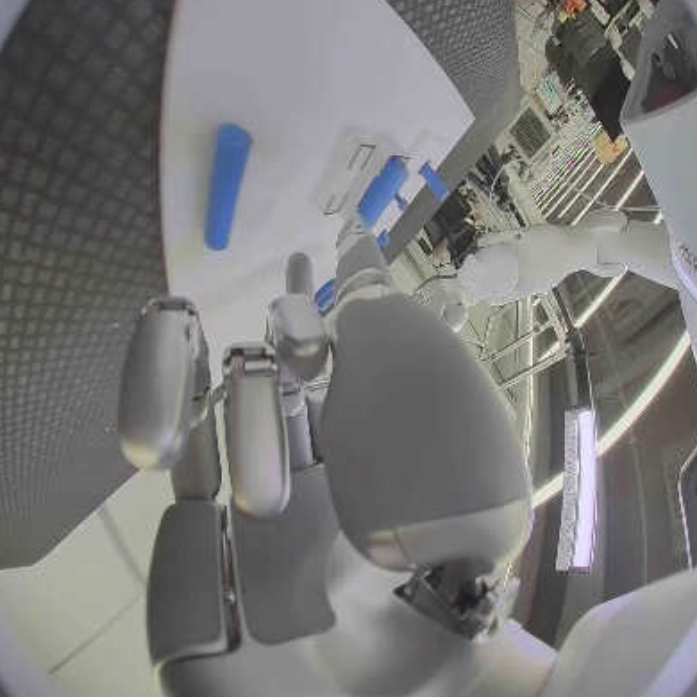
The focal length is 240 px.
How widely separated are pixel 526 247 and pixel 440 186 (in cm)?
25.5

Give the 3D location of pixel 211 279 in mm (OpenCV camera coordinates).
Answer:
(-91, -35, 142)

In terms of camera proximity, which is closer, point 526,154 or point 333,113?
point 333,113

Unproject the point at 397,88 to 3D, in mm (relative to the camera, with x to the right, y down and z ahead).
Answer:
(31, -132, 115)

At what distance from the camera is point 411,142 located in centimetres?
18.5

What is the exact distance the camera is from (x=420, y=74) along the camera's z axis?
0.380 feet

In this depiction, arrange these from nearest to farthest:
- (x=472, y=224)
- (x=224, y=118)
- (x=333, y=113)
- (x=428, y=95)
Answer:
(x=224, y=118)
(x=333, y=113)
(x=428, y=95)
(x=472, y=224)

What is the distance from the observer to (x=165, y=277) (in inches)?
4.55

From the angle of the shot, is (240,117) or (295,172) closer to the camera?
(240,117)

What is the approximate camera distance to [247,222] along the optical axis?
12.8cm

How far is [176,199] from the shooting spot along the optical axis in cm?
7.9

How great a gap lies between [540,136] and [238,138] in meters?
2.753

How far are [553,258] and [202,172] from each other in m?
0.527

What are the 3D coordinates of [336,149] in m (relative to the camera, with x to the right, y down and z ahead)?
(-0.008, -0.099, 0.129)

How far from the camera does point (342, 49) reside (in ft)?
0.238

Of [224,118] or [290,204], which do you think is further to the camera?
[290,204]

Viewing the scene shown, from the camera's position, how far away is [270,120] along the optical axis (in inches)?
3.27

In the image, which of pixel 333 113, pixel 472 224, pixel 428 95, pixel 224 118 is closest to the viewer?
pixel 224 118

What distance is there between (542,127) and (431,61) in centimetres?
260.0

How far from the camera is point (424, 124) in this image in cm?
17.4

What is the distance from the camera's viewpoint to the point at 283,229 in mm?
163

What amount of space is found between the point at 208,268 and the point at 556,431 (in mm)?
3157

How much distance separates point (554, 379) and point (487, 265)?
10.175 feet
